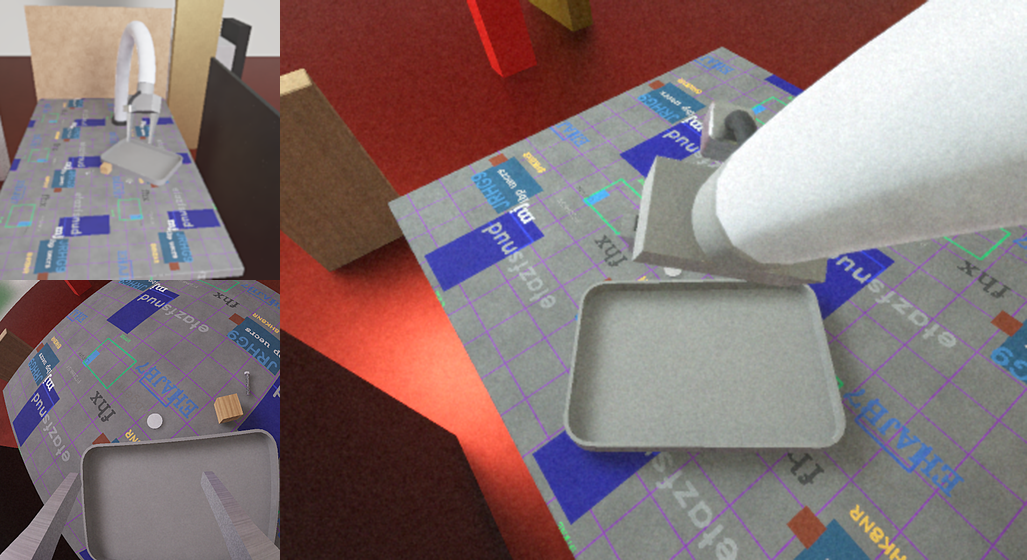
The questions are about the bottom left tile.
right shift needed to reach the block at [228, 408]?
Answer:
yes
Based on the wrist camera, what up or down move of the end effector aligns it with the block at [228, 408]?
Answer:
up 3.1 cm
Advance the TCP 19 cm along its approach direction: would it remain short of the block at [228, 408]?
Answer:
no
